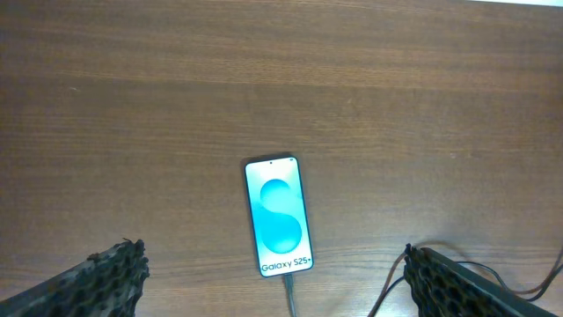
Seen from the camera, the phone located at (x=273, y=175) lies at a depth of 393 millimeters.
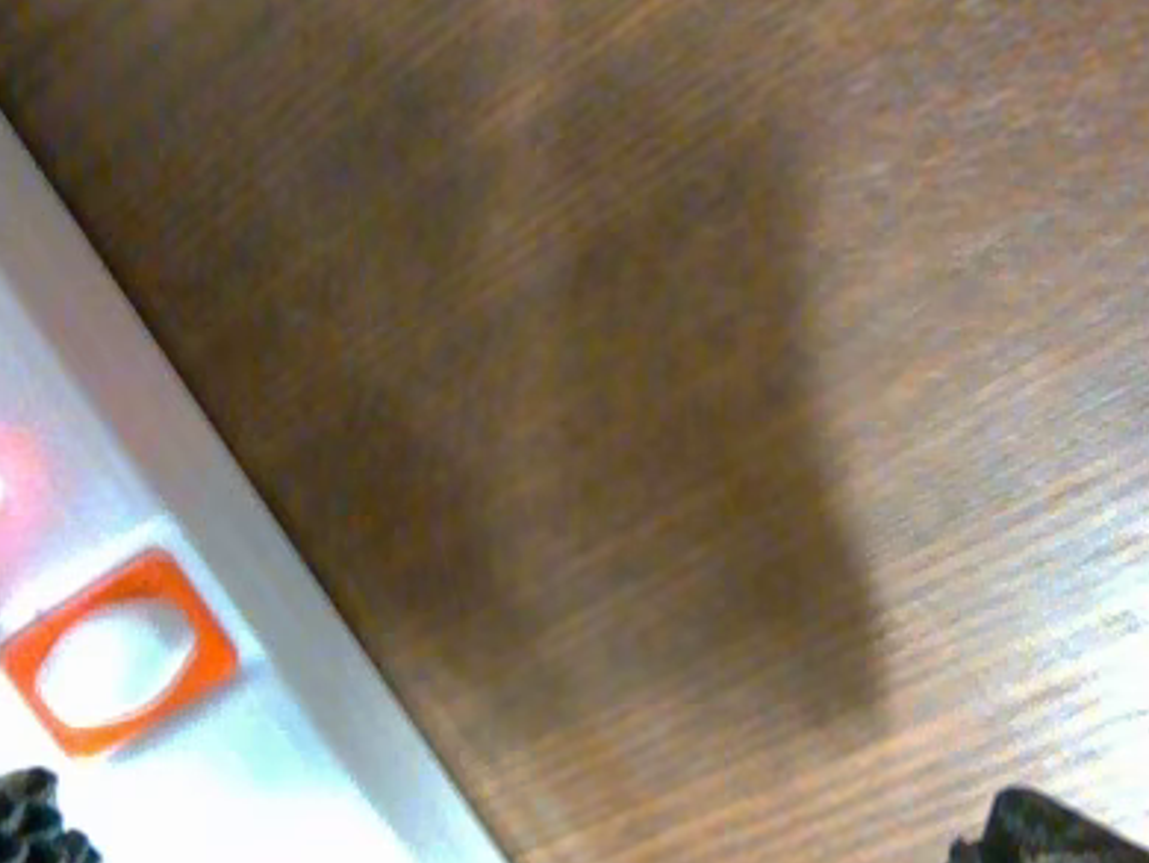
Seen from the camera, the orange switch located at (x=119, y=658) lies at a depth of 100 millimeters.
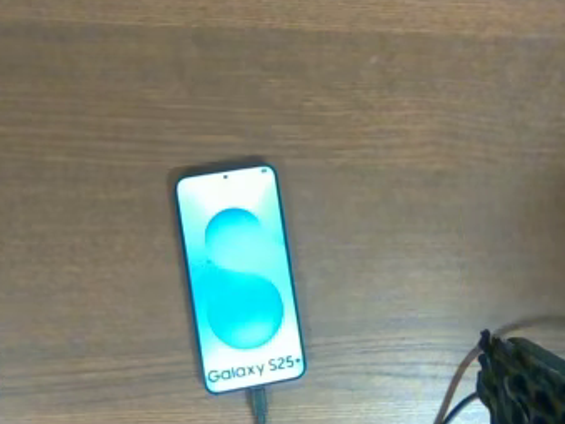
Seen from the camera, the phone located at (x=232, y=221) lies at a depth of 394 millimeters.
